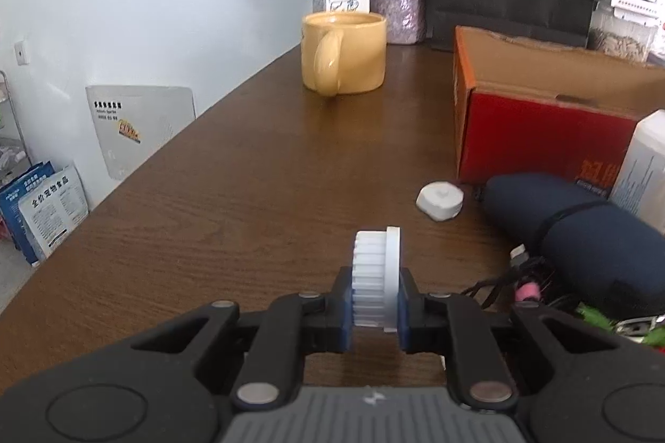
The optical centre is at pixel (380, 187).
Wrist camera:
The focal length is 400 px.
Query: Relative to the camera, what is the 3D location of the yellow mug? Give three values in mm along the axes x right, y up, z backward.
Result: (-31, 133, -384)
Query: What translation vector, in mm, points from the camera to the small white puck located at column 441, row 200? Axes: x right, y up, z backward.
Result: (41, -13, -247)
